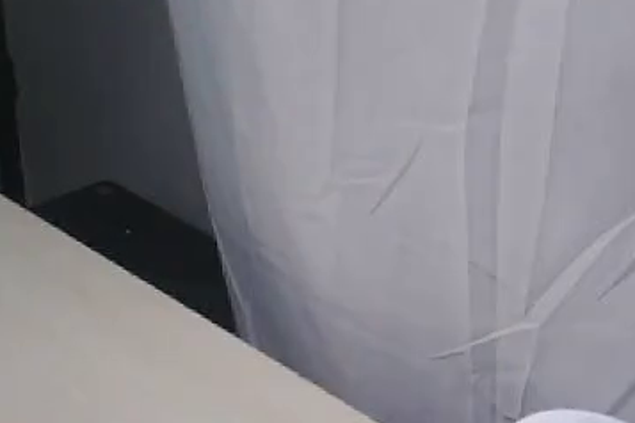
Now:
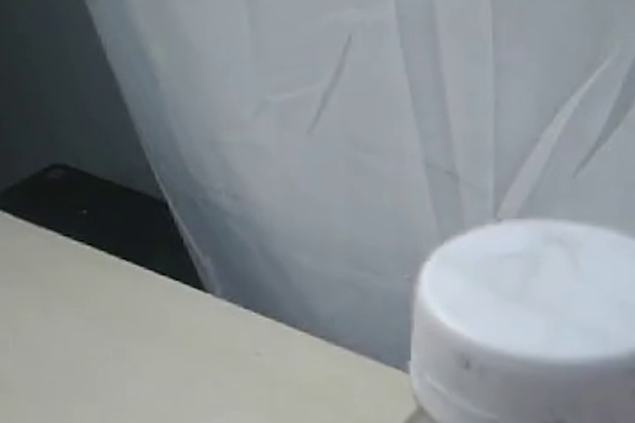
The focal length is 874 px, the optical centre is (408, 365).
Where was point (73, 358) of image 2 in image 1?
[125, 387]
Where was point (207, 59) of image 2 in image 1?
[284, 135]
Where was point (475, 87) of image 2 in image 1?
[524, 208]
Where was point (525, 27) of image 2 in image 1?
[576, 167]
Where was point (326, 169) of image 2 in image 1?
[377, 249]
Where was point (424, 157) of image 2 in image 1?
[468, 256]
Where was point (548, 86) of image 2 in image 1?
[589, 219]
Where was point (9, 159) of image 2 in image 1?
[64, 168]
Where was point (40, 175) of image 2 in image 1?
[91, 188]
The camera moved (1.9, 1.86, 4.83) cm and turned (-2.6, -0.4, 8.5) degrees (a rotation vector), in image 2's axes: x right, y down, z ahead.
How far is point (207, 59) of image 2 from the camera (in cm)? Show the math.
In image 1: (284, 135)
Lens distortion: small
Corrected for the turn = (284, 135) rotated by (2.6, 0.4, -8.5) degrees = (253, 113)
Disparity in y = 113 − 59 = 54 px
Pixels from centre = 113 − 365 = -252 px
Depth = (focal length × move down − pixels from centre × move ahead) / disparity = (874 × 1.86 − (-252) × 4.83) / 54 = (1625.64 − (-1217.16)) / 54 = 2842.8 / 54 = 52.6 cm
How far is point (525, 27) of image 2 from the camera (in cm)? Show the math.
In image 1: (576, 167)
Lens distortion: small
Corrected for the turn = (576, 167) rotated by (2.6, 0.4, -8.5) degrees = (550, 101)
Disparity in y = 101 − 27 = 74 px
Pixels from centre = 101 − 365 = -264 px
Depth = (focal length × move down − pixels from centre × move ahead) / disparity = (874 × 1.86 − (-264) × 4.83) / 74 = (1625.64 − (-1275.12)) / 74 = 2900.76 / 74 = 39.2 cm
